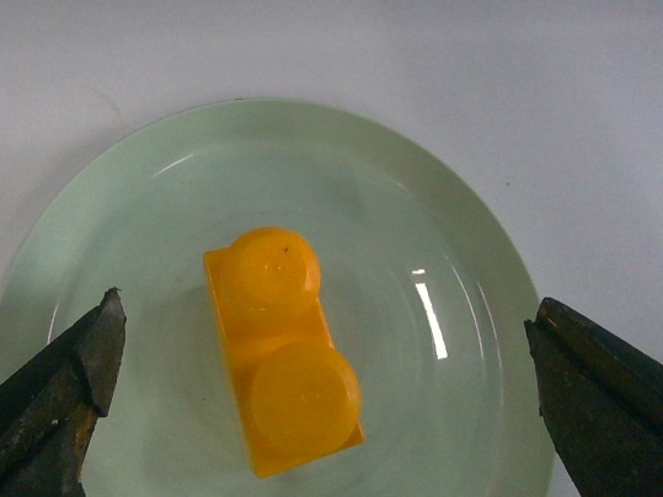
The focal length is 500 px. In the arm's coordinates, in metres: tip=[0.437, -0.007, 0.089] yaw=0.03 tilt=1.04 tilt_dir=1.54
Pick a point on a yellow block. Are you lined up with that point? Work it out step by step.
Yellow block: pixel (283, 354)
Going straight down, the gripper lands at: (308, 352)
Gap right in the picture ≈ -0.006 m
Gap up in the picture ≈ 0.000 m
Picture right, in the arm's axes = (cos(yaw), sin(yaw)) = (cos(0.03), sin(0.03)) = (1.000, 0.030)
Picture up, in the arm's axes = (-sin(yaw), cos(yaw)) = (-0.030, 1.000)
Move = gap right * picture right + gap up * picture up = -0.006 * (1.000, 0.030) + 0.000 * (-0.030, 1.000) = (-0.006, 0.000) m
New position = tip + move = (0.437, -0.007) + (-0.006, 0.000) = (0.431, -0.007) m
Length of the move = sqrt((-0.006)^2 + 0.000^2) = 0.006 m
Lined up (within 0.02 m)? 0.006 < 0.02, so yes
